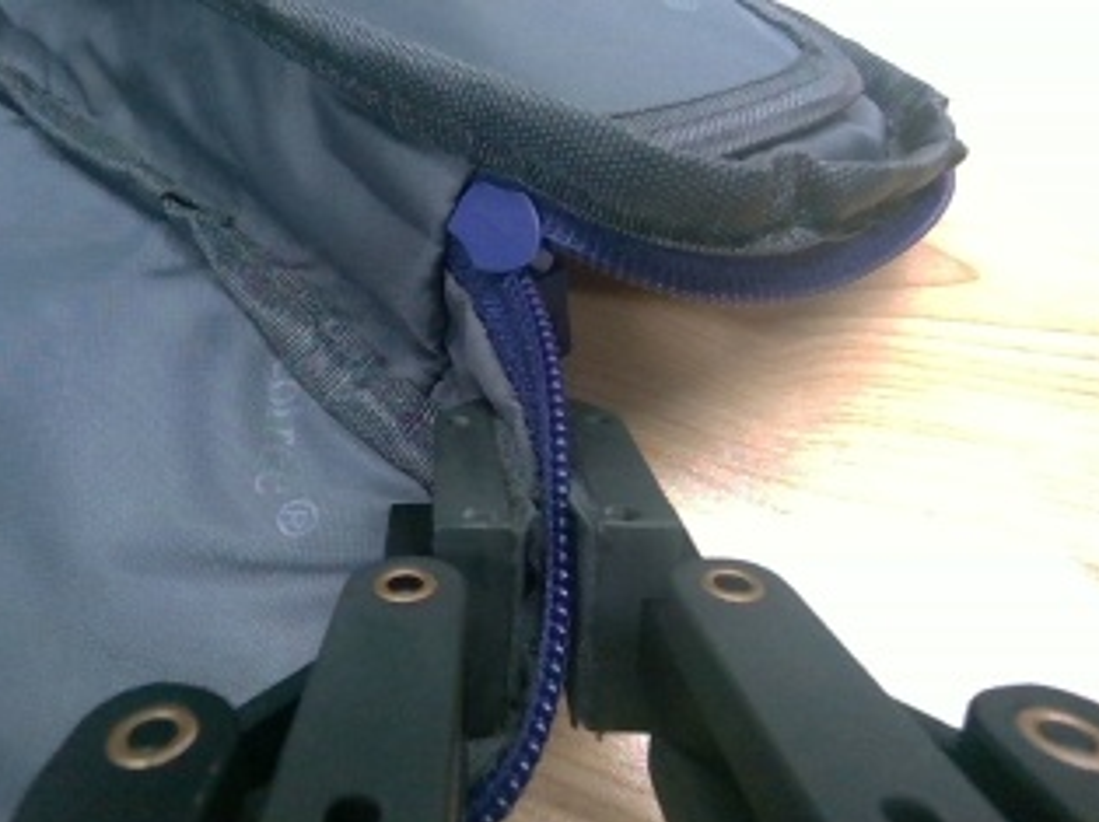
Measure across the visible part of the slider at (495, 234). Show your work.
True size ≈ 1.0 cm
Opposite edges: (495, 187), (495, 271)
Size in pixels = 271 − 187 = 84 px
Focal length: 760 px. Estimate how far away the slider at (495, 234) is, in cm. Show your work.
Distance from the camera = focal length × true size ÷ size in pixels = 760 × 1.0 ÷ 84 = 9.0 cm
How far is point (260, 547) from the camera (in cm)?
9.4
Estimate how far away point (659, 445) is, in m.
0.124
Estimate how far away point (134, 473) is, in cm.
10.0
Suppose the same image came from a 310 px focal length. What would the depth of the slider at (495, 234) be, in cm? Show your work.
Distance from the camera = focal length × true size ÷ size in pixels = 310 × 1.0 ÷ 84 = 3.7 cm
